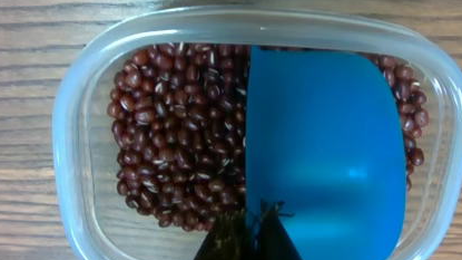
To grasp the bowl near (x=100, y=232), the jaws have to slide left.
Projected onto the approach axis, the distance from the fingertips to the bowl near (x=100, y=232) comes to 3.7 cm.
